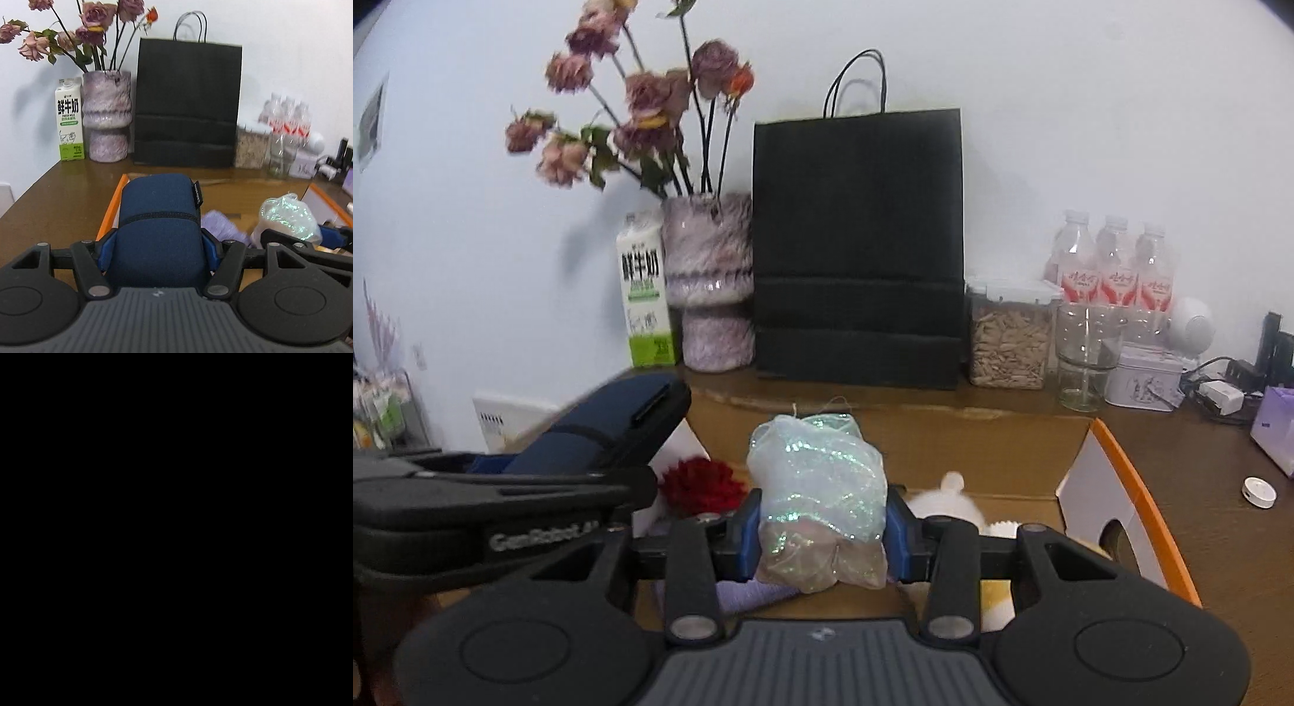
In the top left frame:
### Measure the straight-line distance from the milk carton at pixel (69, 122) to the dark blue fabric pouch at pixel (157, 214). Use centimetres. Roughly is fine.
As the crow flies, the milk carton at pixel (69, 122) to the dark blue fabric pouch at pixel (157, 214) is 49 centimetres.

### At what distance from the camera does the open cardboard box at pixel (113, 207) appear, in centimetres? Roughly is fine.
The z-distance from the camera to the open cardboard box at pixel (113, 207) is 22 centimetres.

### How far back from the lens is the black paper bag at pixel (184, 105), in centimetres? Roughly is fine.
The estimated depth of the black paper bag at pixel (184, 105) from the camera is 48 centimetres.

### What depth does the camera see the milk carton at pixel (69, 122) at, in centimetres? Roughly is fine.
The estimated depth of the milk carton at pixel (69, 122) from the camera is 49 centimetres.

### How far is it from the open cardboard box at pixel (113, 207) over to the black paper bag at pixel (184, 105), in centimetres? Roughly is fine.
The estimated distance from the black paper bag at pixel (184, 105) to the open cardboard box at pixel (113, 207) is 35 centimetres.

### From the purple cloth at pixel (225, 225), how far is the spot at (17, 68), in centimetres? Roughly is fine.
The vector from the purple cloth at pixel (225, 225) to the spot at (17, 68) has a length of 80 centimetres.

